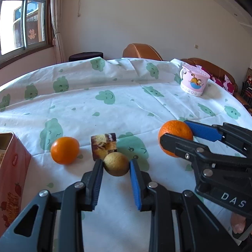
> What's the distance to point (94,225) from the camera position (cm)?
Point (94,225) sits about 8.4 cm away.
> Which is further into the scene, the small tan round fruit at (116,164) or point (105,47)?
Point (105,47) is farther.
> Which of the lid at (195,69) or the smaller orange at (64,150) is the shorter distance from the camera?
The nearer one is the smaller orange.
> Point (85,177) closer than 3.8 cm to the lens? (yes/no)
No
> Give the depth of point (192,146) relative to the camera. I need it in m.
I'd estimate 0.093 m.
